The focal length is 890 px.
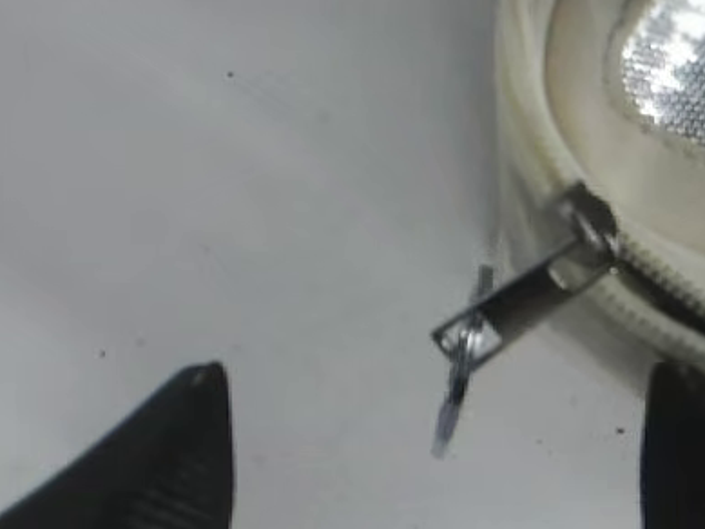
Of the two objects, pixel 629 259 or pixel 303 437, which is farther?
pixel 303 437

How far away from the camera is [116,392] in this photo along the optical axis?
275 millimetres

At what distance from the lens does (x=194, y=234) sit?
0.28 m

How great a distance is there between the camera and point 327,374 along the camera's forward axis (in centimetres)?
26.7

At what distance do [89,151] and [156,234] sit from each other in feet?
0.12

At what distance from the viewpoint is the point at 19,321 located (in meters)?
0.28

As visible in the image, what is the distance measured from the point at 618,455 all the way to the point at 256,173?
0.445 ft

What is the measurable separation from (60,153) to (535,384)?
0.535ft

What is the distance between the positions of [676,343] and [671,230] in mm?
15

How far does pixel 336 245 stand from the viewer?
0.27 meters

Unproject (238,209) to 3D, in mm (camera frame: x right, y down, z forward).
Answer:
(-35, -17, 277)

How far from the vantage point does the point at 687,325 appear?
119mm

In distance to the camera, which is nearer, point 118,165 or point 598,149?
point 598,149

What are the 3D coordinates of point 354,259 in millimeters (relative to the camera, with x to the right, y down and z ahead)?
(1, -1, 270)

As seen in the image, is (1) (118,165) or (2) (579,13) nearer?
(2) (579,13)

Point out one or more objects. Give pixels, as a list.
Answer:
- ring (463,365)

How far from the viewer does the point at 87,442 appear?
0.28 metres

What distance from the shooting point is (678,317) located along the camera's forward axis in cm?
11.9
